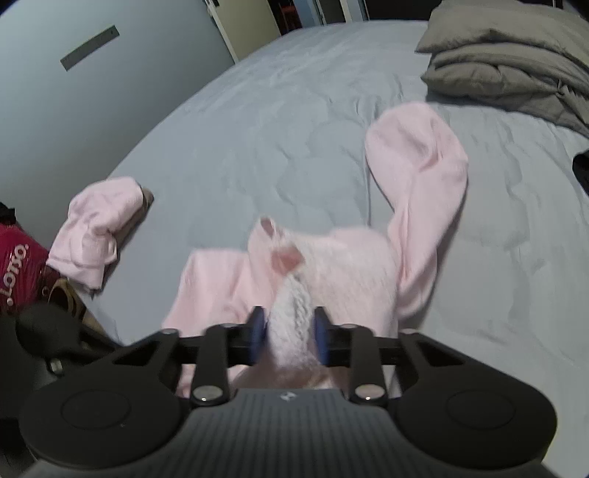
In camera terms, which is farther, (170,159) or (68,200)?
(68,200)

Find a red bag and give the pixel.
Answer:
(18,265)

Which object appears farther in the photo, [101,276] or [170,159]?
[170,159]

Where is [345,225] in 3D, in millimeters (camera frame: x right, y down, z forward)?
(68, -27, 351)

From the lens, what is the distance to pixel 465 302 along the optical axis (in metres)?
0.25

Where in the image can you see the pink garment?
(350, 265)

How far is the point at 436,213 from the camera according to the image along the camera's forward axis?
26.3 cm

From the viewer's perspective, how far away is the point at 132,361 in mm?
68

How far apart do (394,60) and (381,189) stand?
0.57 metres

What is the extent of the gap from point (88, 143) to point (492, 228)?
70.02 inches

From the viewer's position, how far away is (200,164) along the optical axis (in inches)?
22.26

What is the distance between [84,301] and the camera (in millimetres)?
444

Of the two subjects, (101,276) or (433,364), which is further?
(101,276)

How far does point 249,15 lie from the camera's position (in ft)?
5.53

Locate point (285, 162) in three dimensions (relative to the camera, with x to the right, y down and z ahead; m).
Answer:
(-0.011, -0.147, 0.468)

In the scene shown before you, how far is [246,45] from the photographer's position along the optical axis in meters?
1.80

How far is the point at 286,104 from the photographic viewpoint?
61.2 centimetres

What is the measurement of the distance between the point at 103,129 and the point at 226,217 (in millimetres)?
1437

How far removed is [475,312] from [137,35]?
200.8cm
